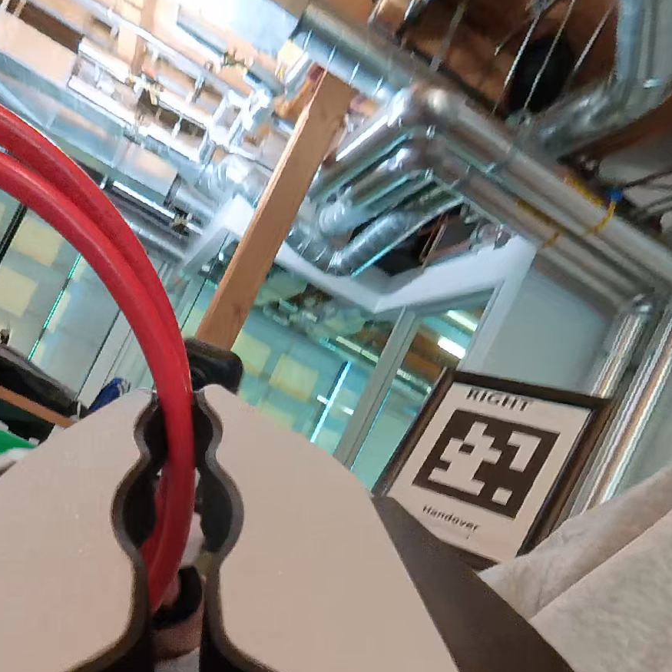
Q: If I'm looking through this camera, how far away is the spot at (581, 216)?
A: around 302.5 cm
Q: If I'm looking through this camera, how far away is the spot at (506, 423)?
A: around 99.5 cm
Q: If I'm looking through this camera, how far away is the marker sign at (488, 464)?
A: around 95.4 cm
Q: If I'm looking through this camera, how far away is the spot at (424, 41)?
A: around 349.2 cm
Q: If I'm looking through this camera, how far away is the spot at (359, 233)?
A: around 440.2 cm
Q: If I'm looking through this camera, how far away is the spot at (13, 579)?
A: around 6.8 cm
